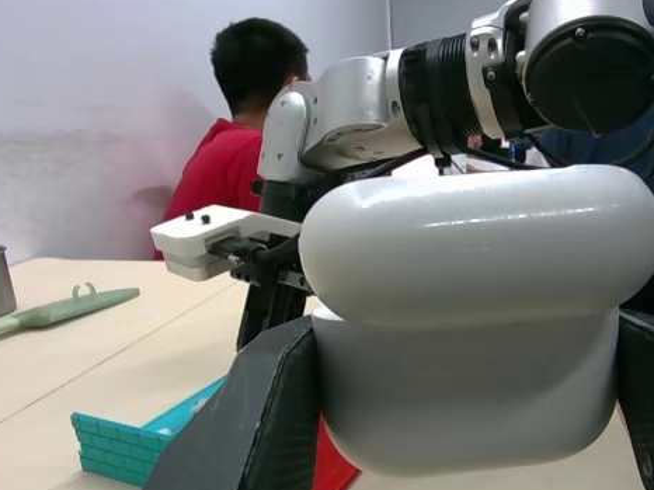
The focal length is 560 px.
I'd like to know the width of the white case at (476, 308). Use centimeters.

4.9

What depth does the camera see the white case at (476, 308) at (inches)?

3.1

